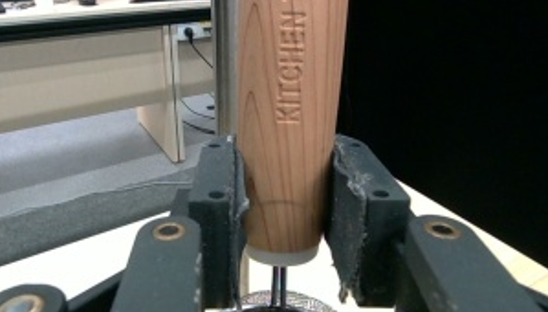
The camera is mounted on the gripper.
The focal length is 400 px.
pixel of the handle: (292, 57)
